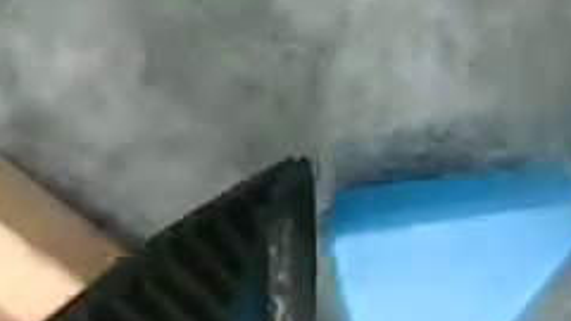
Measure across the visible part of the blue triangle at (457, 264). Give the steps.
Real size ≈ 2.3 cm
Edge pixels: (365, 186), (520, 319)
Size in the image = √((520 - 365)² + (319 - 186)²) = 204 px
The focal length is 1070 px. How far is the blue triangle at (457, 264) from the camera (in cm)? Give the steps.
Depth = focal length · real size / size in the image = 1070 · 2.3 / 204 = 12.1 cm
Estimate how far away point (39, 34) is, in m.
0.12
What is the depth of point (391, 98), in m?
0.12
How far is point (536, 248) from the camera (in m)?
0.12
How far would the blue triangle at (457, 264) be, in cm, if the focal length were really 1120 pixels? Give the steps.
Depth = focal length · real size / size in the image = 1120 · 2.3 / 204 = 12.6 cm
